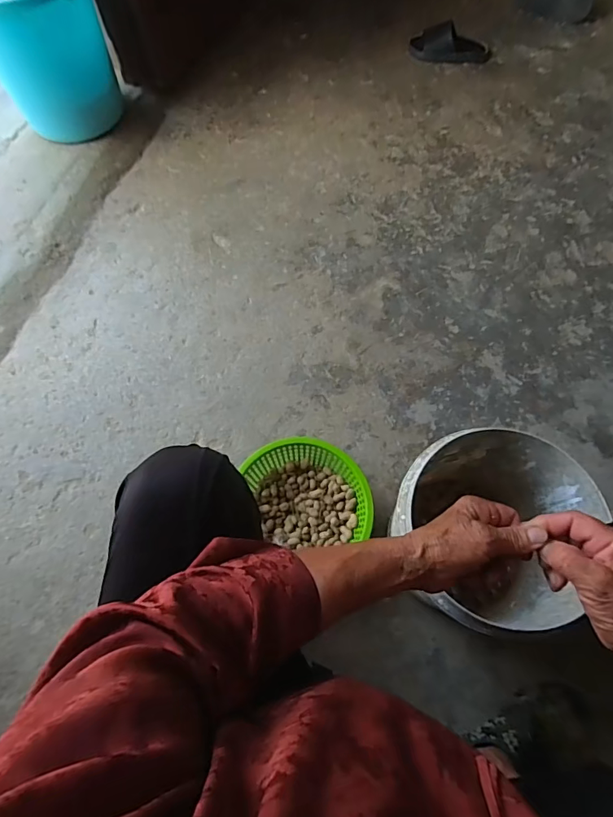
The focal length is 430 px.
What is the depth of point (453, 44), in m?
1.352
